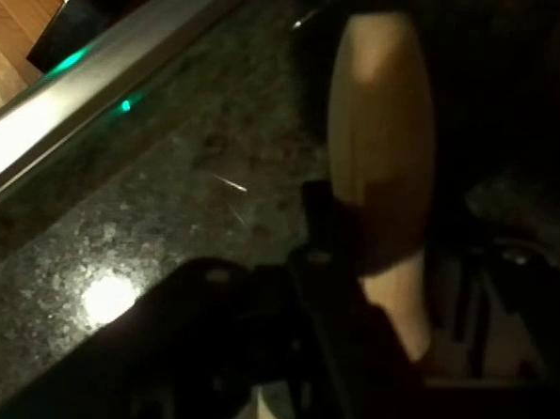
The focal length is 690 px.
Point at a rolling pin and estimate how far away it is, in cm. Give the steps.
Position in the image: (378, 112)
Opposite edges: (332, 187), (432, 187)
Size in the image = 432 - 332 = 100 px
Physical size: about 2.3 cm
Depth = focal length * physical size / size in the image = 690 * 2.3 / 100 = 15.9 cm
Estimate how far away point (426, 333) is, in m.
0.17
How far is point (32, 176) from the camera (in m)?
0.20
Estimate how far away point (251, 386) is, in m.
0.12
